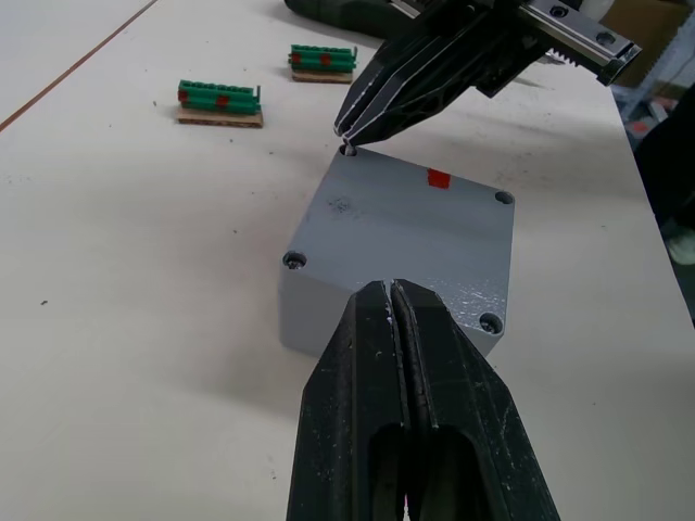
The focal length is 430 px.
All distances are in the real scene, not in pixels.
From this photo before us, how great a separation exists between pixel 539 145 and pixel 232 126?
210mm

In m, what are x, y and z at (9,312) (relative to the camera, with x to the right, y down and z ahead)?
(-0.134, 0.021, 0.166)

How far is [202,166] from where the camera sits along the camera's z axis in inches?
9.23

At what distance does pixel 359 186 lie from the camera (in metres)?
0.170

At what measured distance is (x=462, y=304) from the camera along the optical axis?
141 mm

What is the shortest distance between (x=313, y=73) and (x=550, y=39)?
18.6cm

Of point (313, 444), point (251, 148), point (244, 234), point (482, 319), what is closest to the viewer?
point (313, 444)

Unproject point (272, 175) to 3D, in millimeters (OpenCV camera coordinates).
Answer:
(-43, -47, 238)

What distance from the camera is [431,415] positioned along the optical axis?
0.058 m

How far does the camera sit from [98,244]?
0.627 ft

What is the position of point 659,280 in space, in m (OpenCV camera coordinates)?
(0.175, 0.012, 0.237)

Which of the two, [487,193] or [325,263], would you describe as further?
[487,193]

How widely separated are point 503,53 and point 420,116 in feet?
0.132

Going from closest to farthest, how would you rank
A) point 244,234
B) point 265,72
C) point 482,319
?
point 482,319 < point 244,234 < point 265,72

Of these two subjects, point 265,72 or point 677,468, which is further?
point 265,72

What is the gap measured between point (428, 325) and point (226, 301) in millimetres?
128

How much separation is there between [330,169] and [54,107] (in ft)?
0.610

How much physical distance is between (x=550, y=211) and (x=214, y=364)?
0.688ft

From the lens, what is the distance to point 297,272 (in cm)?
14.2

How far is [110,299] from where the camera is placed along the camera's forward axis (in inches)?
6.93

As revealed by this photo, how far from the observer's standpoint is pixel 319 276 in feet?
0.461

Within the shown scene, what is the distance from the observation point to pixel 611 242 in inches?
9.86

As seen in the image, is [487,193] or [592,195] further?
[592,195]
